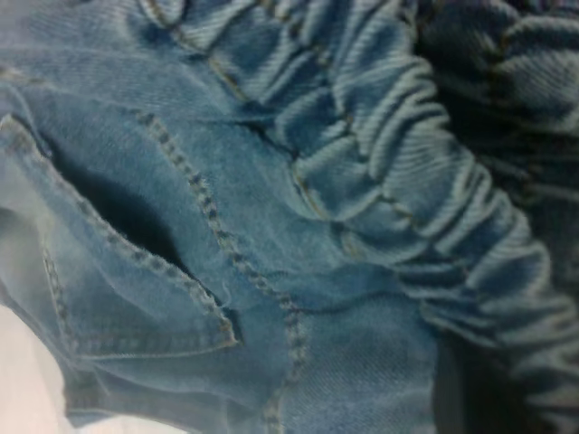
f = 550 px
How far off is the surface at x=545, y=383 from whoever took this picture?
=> 9.7 centimetres
